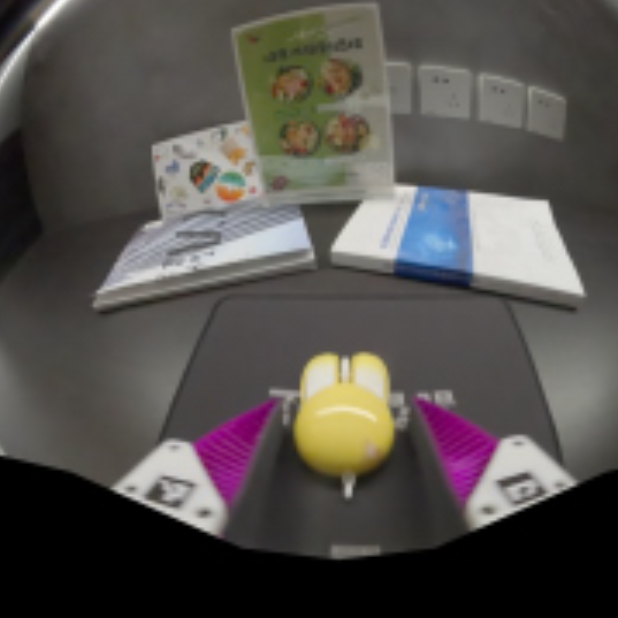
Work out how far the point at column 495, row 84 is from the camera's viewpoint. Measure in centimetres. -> Roughly 31.5 cm.
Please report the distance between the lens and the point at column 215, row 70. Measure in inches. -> Roughly 15.1 in.
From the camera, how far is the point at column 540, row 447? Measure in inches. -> Roughly 5.9 in.
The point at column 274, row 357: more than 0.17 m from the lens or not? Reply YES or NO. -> YES.
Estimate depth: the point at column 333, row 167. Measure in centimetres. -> Roughly 41.5 cm.
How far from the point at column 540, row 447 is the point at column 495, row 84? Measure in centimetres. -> Roughly 51.7 cm.
